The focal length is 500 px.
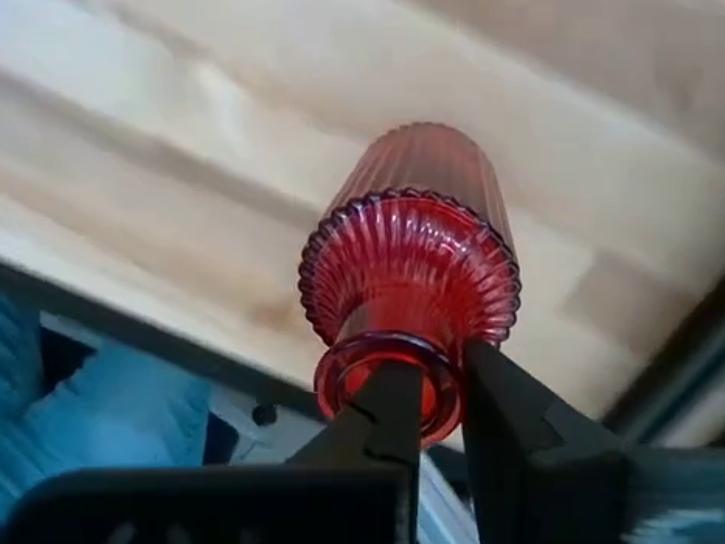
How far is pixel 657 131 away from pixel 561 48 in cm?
4.9

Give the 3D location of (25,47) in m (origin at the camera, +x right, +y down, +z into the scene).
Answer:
(-0.134, -0.089, 0.207)

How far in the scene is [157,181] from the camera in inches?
8.88

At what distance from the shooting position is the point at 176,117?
0.211m

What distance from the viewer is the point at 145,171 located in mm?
224

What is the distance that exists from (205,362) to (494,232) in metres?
0.193

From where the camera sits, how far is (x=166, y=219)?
0.233 metres

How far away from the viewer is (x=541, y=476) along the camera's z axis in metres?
0.060

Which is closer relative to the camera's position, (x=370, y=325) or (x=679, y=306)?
(x=370, y=325)

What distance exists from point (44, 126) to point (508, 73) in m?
0.194

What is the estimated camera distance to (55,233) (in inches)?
9.68

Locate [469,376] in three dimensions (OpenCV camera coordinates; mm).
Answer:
(20, 19, 91)

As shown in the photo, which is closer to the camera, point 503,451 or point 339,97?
point 503,451

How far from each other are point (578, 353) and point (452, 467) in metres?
0.092

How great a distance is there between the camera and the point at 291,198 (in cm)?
22.0

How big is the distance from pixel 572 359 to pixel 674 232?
0.242 ft

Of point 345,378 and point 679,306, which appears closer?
point 345,378

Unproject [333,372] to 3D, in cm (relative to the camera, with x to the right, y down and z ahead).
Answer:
(-0.6, 2.0, 10.0)

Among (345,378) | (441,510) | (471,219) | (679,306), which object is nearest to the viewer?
(345,378)

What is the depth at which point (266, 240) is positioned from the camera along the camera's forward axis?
0.231 meters

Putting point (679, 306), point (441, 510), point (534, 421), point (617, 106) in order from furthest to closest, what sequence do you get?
point (441, 510)
point (679, 306)
point (617, 106)
point (534, 421)

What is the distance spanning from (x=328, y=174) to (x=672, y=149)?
135 millimetres

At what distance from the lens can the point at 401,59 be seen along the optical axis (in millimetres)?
188
